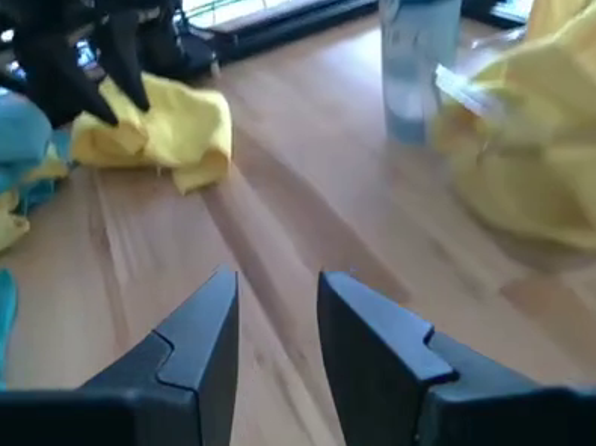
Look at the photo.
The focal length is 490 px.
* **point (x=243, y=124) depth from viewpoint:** 21 inches
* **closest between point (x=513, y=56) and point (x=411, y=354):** point (x=411, y=354)
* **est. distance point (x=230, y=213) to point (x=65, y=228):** 6 inches
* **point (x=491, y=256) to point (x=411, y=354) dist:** 11 inches
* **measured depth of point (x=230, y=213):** 16 inches
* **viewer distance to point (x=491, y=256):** 13 inches
